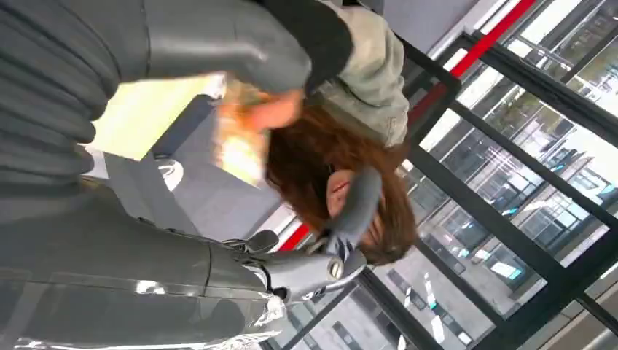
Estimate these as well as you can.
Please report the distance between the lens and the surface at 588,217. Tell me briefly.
The surface at 588,217 lies at roughly 2.9 m from the camera.
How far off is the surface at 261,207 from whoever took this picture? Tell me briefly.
From where the picture was taken, the surface at 261,207 is about 3.2 m away.
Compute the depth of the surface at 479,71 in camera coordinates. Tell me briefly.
From the lens, the surface at 479,71 is about 3.5 m away.
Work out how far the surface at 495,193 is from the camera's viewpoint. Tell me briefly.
The distance from the camera to the surface at 495,193 is 3.2 m.
